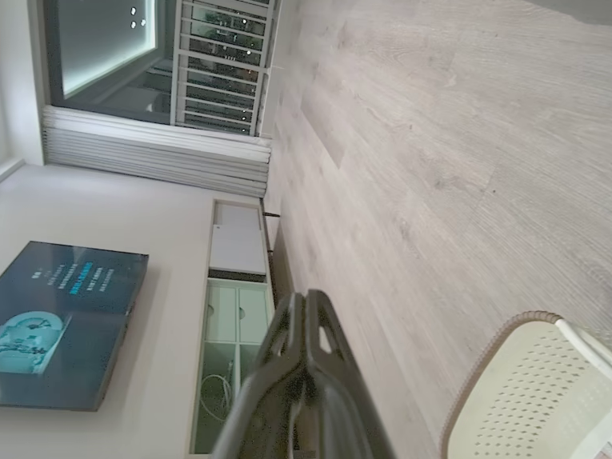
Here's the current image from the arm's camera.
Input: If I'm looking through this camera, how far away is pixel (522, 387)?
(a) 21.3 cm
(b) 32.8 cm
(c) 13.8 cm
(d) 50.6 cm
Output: (d)
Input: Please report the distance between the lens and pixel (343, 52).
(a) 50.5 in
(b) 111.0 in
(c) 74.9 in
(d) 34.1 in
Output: (c)
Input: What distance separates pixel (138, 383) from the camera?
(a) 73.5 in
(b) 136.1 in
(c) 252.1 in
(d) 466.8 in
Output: (a)
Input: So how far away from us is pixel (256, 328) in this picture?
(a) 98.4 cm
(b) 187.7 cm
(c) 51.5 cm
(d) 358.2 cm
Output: (b)
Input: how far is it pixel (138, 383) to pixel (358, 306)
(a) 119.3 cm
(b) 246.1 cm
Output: (a)
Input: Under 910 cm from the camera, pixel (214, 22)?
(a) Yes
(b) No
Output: (a)
